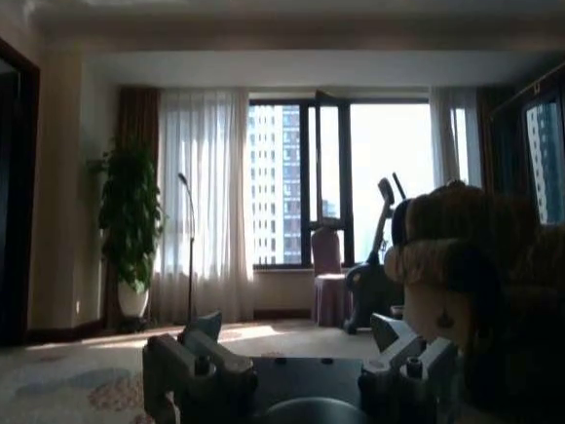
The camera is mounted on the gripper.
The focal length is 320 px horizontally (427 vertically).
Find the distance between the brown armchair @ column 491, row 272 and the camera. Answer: Roughly 1638 millimetres.
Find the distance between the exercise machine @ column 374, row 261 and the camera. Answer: Roughly 3381 millimetres.
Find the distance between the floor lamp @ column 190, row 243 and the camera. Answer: Roughly 4030 millimetres.
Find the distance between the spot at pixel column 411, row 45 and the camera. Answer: Roughly 3379 millimetres.
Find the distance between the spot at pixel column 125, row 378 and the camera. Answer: Roughly 2035 millimetres.
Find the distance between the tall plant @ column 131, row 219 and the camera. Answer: Roughly 3317 millimetres.
